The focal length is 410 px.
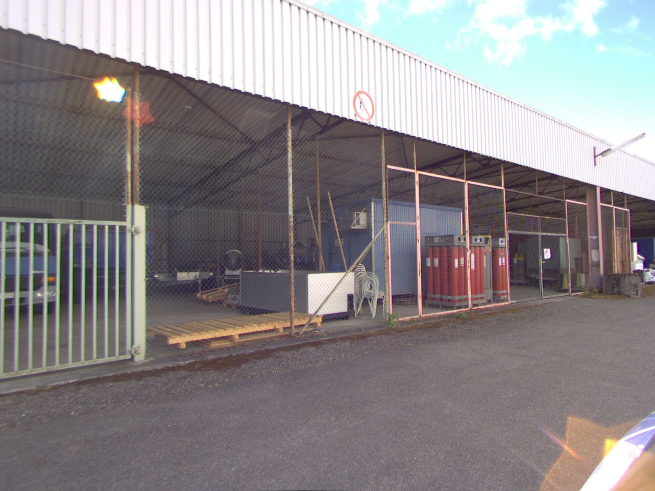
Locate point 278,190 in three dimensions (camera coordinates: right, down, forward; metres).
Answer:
(-2.39, -2.60, 19.80)

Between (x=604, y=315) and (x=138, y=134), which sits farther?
(x=604, y=315)

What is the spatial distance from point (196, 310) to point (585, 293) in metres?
12.6

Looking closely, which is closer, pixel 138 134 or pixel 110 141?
pixel 138 134

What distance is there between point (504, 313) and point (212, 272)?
10.2 m

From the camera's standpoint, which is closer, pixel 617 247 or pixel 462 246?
pixel 462 246

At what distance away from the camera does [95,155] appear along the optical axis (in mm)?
12992

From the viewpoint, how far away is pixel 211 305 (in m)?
11.4

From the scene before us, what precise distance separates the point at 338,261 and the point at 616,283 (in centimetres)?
1027

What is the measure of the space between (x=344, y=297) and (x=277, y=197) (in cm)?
1325

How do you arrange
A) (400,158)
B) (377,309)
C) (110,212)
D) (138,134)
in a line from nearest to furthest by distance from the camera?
(138,134) < (377,309) < (400,158) < (110,212)

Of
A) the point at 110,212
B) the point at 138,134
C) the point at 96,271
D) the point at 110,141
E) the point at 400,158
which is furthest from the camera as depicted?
the point at 110,212

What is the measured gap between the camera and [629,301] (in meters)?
12.6

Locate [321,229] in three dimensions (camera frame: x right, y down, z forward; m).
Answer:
(-0.16, -0.38, 10.28)

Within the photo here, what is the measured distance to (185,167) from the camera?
15.2 metres

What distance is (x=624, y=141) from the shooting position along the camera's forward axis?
1476cm

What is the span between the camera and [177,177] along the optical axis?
53.1ft

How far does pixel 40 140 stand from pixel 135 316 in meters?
6.33

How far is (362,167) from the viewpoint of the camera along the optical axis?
17216 millimetres

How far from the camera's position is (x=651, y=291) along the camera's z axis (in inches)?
611

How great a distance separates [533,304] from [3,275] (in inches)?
461

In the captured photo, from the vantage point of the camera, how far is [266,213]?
22911 mm

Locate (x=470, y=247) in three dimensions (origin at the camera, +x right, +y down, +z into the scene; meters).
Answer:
(3.65, 0.05, 10.62)
